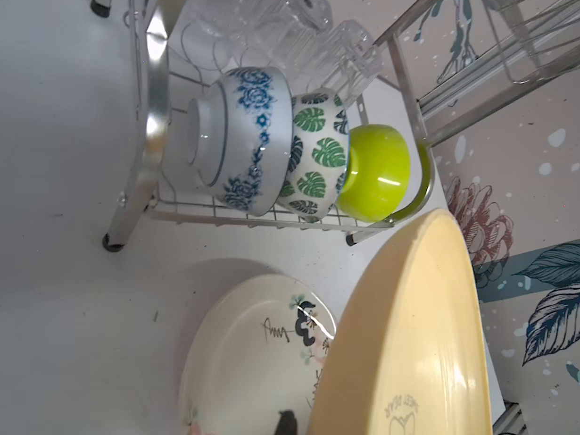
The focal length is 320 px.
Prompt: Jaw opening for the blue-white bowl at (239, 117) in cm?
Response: 7.0 cm

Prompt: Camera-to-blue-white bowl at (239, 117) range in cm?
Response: 22.3 cm

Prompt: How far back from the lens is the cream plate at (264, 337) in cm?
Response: 32.2 cm

